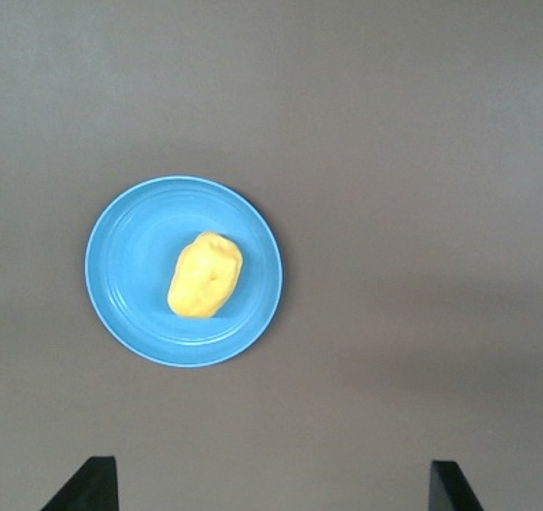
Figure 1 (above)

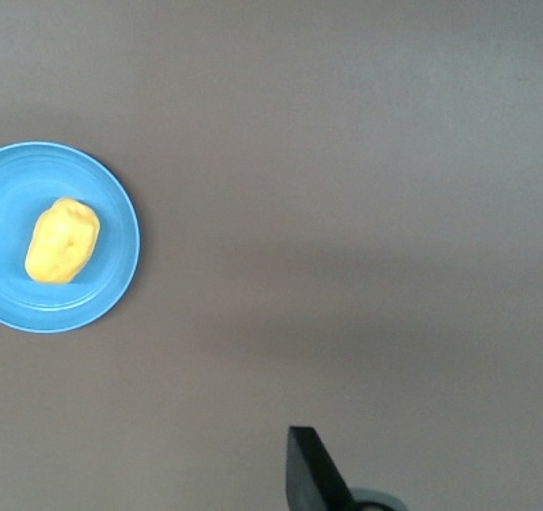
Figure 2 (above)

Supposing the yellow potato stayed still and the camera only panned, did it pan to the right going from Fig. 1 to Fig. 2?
yes
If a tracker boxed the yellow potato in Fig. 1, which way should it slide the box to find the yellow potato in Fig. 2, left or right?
left
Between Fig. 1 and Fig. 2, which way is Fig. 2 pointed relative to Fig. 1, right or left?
right
